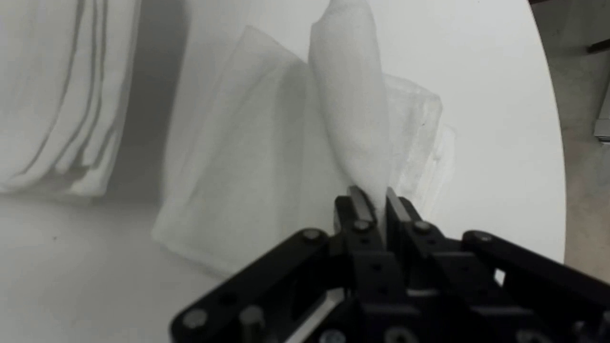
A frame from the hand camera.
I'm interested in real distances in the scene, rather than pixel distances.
how far the point at x=431, y=197 from the point at x=587, y=99

Straight line: 64 inches.

I want to know how far the point at x=431, y=197 is from the camera.

I'd say 11 inches.

Check: the point at x=522, y=77 nearer than 26 inches to camera? (yes/no)

Yes.

Need the farther of the point at x=364, y=116 and the point at x=517, y=99 from the camera.

That would be the point at x=517, y=99.

Between the point at x=587, y=99 and the point at x=545, y=127, what's closest to the camera?

Going with the point at x=545, y=127.

Depth reading at the point at x=430, y=100?

Approximately 10 inches.

